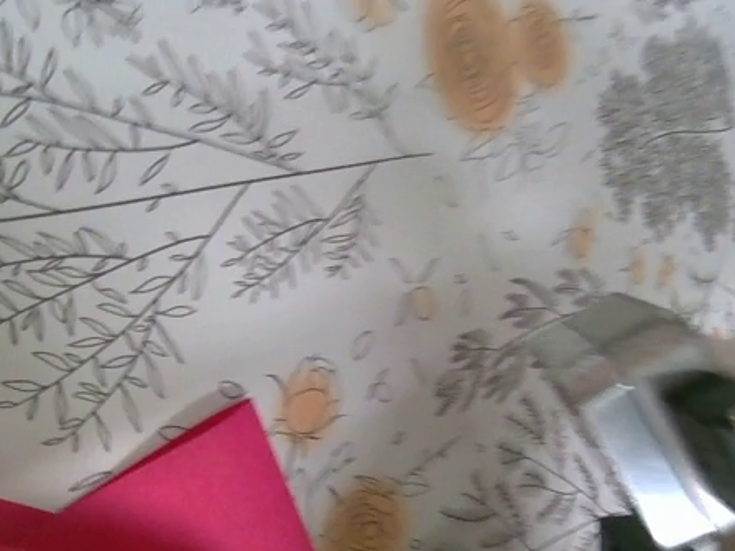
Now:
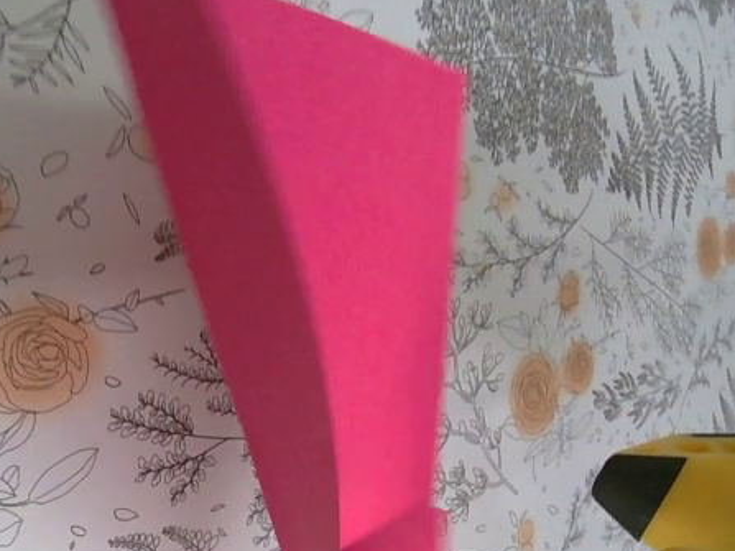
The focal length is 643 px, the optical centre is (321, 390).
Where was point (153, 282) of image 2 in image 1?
[440, 435]
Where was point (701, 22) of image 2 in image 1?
out of view
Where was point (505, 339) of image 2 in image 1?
hidden
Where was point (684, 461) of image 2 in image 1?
moved
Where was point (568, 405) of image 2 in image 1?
hidden
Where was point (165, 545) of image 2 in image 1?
out of view
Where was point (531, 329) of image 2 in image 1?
hidden
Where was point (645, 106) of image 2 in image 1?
out of view
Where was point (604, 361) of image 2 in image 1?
out of view
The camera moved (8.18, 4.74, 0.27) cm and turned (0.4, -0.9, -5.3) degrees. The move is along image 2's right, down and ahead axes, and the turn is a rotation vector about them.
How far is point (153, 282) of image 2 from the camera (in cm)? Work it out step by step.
Same point in image 1: (440, 435)
Lens distortion: small
With the camera's turn undone = (440, 435) rotated by (-0.4, 0.9, 5.3) degrees = (446, 451)
Shift in x = 446 - 153 = 293 px
Pixels from centre = 446 - 321 = 125 px
Depth = (focal length * move right - pixels from centre * move ahead) / shift = (643 * 8.18 - 125 * 0.27) / 293 = (5259.74 - 33.75) / 293 = 5225.99 / 293 = 17.8 cm
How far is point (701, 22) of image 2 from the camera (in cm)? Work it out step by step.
Same point in image 1: out of view, so can't triangulate
Estimated depth ≈ 39.0 cm
